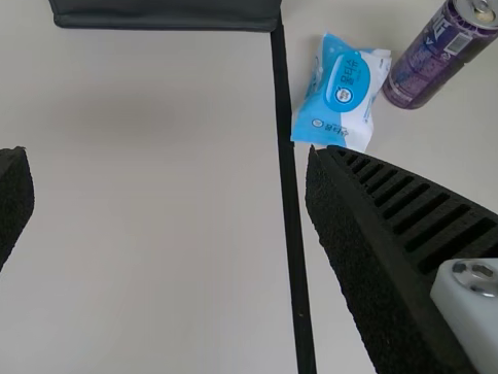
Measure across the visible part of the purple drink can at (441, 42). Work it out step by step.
Actual span ~ 5.2 cm
Edges: (426, 26), (463, 64)
Span in pixels = sqrt((463 - 426)**2 + (64 - 26)**2) = 53 px
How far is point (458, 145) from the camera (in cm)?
47.3
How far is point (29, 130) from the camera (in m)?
0.473
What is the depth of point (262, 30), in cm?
53.6
